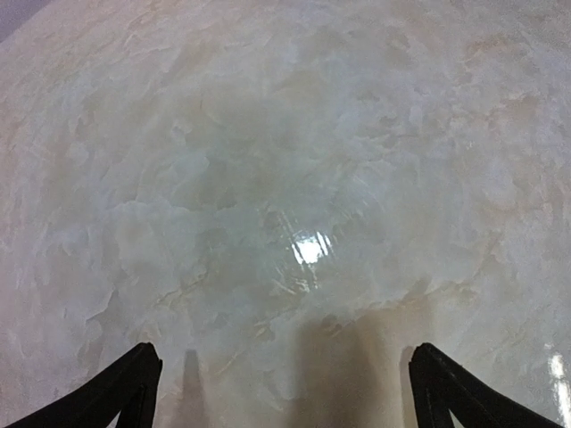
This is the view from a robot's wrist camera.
1. the depth at point (279,233)?
Options: 20.0 cm | 29.6 cm | 13.5 cm | 9.2 cm
13.5 cm
2. How far is point (279,233) located from point (314,47)?
Options: 6.7 cm | 11.5 cm
11.5 cm
3. Could you figure out which of point (180,412) and point (26,164) is farther away?
Options: point (180,412) | point (26,164)
point (26,164)
4. Which is farther from the spot the photo was taken from, point (95,183) or point (302,251)?
Options: point (302,251) | point (95,183)
point (95,183)
